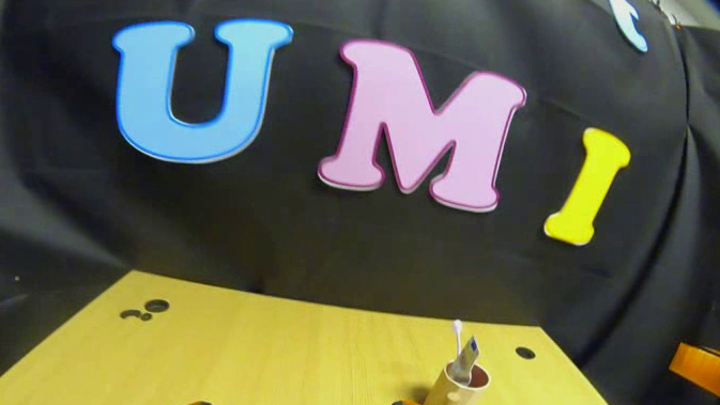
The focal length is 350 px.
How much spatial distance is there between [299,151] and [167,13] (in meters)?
0.419

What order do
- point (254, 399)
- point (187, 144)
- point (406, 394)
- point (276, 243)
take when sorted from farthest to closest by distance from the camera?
point (276, 243) → point (187, 144) → point (406, 394) → point (254, 399)

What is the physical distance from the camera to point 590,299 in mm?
769

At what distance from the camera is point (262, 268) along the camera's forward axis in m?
0.691

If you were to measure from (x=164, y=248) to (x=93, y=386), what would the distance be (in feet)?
1.316

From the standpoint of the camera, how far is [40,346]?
32.0 cm

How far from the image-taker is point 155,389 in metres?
0.348

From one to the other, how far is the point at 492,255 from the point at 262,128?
56.1 centimetres

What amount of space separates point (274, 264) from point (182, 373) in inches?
13.02

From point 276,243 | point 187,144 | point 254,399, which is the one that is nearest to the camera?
point 254,399

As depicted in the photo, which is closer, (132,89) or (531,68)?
(132,89)

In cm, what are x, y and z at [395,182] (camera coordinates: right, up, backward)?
(6.7, 4.5, -64.6)

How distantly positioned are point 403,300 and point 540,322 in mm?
412

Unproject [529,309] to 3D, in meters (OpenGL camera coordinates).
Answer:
(0.450, -0.288, -0.774)

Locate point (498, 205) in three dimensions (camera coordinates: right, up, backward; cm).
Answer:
(29.0, 0.2, -68.0)

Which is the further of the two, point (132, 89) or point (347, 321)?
point (347, 321)

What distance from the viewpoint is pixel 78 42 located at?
1.521 feet

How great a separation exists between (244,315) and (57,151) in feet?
1.970

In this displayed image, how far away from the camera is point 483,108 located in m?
0.615

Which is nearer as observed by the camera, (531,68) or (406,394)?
(406,394)

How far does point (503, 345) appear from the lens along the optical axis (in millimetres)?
677

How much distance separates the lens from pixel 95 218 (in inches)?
23.66

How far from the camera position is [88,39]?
467mm
